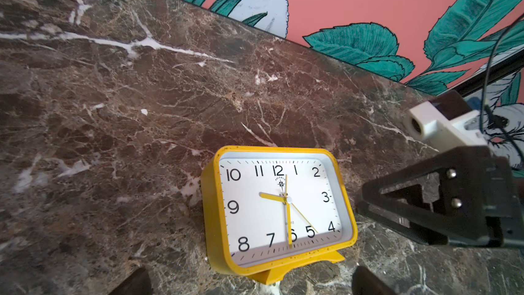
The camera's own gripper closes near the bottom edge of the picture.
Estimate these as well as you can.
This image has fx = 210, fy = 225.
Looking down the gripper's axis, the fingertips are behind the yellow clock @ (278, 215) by 88 millimetres.
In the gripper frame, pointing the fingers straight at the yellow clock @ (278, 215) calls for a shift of 27 millimetres to the right and 41 millimetres down.
